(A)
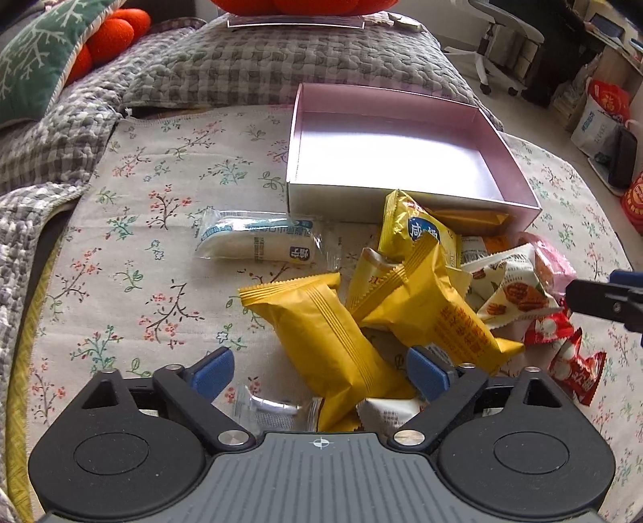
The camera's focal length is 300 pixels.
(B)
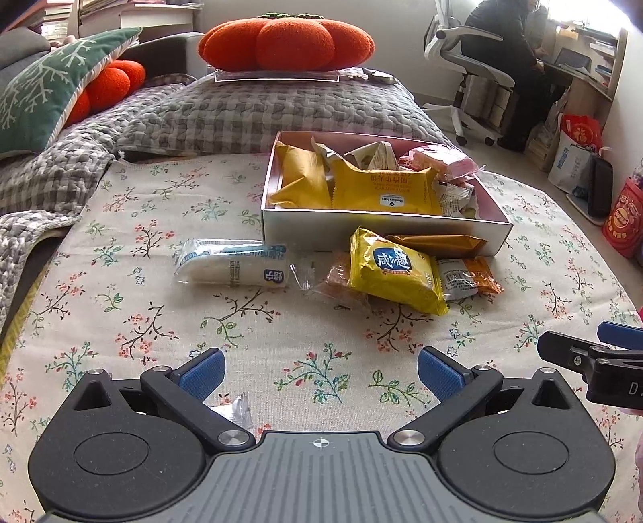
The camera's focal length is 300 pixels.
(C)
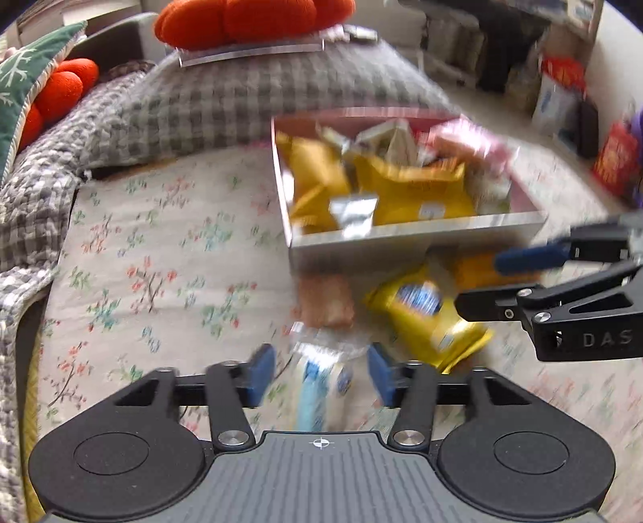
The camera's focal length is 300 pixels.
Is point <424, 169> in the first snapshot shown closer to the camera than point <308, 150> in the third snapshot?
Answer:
Nope
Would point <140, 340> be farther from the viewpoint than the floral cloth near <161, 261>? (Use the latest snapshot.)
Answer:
Nope
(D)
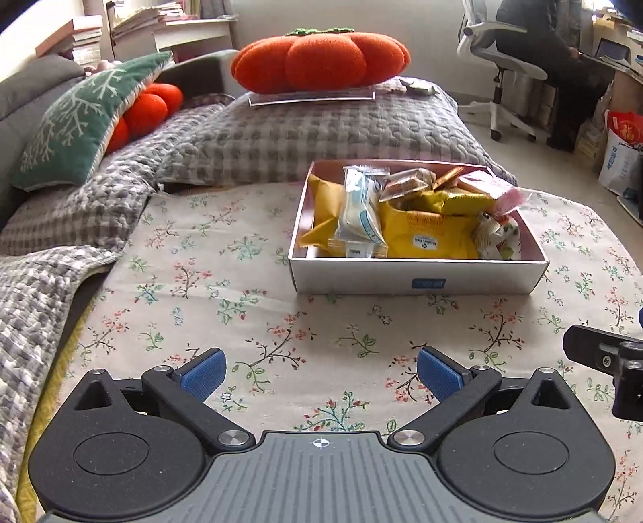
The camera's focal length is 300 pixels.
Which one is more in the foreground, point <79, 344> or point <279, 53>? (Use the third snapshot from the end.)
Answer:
Point <79, 344>
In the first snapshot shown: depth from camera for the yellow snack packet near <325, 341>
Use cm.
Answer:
16.9 cm
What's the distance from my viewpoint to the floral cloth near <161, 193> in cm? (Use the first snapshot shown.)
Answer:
26.8 cm
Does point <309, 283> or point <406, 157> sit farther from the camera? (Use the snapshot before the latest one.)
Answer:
Point <406, 157>
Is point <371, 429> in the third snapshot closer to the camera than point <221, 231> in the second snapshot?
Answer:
Yep
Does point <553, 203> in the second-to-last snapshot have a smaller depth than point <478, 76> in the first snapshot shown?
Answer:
Yep
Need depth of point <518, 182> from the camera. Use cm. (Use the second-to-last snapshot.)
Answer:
25.4 cm
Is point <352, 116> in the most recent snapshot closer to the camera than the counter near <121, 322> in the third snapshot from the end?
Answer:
Nope
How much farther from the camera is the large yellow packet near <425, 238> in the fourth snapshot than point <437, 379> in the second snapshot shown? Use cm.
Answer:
15.1 cm
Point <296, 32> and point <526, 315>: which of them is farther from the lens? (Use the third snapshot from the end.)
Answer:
Point <296, 32>
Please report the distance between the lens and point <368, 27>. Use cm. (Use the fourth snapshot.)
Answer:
150.3 cm
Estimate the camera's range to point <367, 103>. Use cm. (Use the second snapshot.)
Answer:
41.4 cm
